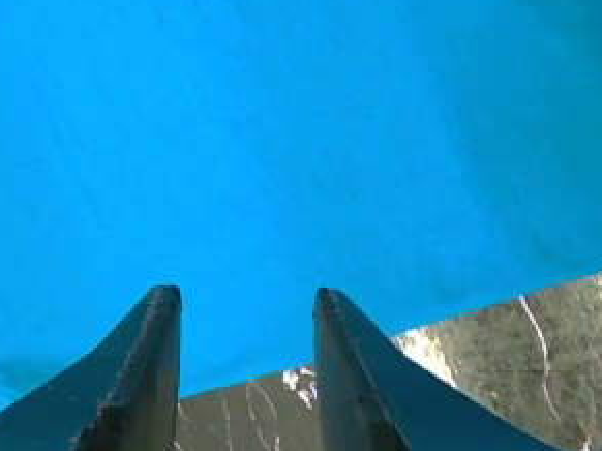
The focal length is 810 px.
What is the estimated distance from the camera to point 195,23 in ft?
0.948

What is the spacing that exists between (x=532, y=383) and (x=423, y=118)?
0.083 metres

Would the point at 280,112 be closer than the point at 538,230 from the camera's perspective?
No

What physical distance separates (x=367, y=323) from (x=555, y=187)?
116 millimetres

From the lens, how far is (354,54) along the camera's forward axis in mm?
248

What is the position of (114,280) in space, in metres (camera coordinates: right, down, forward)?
(-0.084, 0.025, 0.362)

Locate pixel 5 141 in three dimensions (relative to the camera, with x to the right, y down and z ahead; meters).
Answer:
(-0.148, -0.042, 0.396)

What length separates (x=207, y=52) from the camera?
0.289m

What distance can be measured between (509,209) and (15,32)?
249 millimetres

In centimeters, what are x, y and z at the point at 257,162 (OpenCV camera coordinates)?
(-1.6, -2.2, 28.6)

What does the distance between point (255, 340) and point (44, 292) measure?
0.147 metres

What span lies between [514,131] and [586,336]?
0.194 feet

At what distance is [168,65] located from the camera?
0.304m

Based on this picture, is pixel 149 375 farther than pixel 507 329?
No

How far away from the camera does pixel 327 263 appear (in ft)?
0.909

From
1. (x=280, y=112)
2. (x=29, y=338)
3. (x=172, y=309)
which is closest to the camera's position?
(x=172, y=309)

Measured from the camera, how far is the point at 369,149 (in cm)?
25.4

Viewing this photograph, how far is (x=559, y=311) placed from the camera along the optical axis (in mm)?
229

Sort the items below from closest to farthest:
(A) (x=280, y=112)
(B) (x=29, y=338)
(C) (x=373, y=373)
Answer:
(C) (x=373, y=373)
(A) (x=280, y=112)
(B) (x=29, y=338)

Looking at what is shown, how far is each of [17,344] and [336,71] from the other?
0.274 meters

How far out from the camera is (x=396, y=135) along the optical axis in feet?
0.807

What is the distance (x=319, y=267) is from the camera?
0.921 feet

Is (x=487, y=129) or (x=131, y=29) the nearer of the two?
(x=487, y=129)
